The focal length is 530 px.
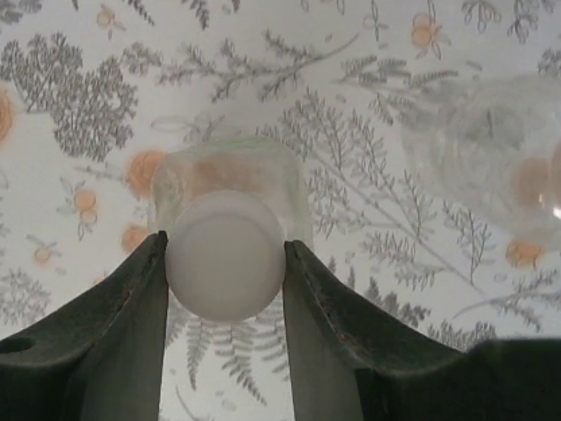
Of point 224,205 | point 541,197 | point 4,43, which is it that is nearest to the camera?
point 224,205

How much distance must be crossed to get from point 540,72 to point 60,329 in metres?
0.296

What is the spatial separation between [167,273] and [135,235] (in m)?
0.173

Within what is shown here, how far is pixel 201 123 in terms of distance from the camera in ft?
0.962

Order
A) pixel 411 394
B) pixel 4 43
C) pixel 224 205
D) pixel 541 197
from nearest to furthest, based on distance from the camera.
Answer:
pixel 411 394, pixel 224 205, pixel 541 197, pixel 4 43

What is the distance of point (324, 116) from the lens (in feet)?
0.972

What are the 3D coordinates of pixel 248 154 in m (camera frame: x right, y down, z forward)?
(-0.018, -0.032, 0.297)

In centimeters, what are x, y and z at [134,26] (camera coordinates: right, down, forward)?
(-8.1, -10.2, 28.2)

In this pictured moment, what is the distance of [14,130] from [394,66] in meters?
0.217

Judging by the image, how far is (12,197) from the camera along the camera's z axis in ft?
0.967

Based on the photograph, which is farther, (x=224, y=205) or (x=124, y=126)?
(x=124, y=126)

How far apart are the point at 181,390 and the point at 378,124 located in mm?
194

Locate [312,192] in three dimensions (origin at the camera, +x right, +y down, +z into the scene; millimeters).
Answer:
(17, -11, 304)

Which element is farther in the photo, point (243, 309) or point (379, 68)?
point (379, 68)

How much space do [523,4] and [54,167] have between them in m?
0.275

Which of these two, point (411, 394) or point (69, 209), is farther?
point (69, 209)

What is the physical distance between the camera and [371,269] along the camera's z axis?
1.028ft

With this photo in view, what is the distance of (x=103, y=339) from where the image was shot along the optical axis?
0.076 m

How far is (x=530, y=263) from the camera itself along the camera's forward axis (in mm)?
318

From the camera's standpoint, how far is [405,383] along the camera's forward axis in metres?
0.049

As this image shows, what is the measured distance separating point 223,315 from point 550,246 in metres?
0.243

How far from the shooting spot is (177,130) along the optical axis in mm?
293

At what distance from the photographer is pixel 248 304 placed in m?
0.140
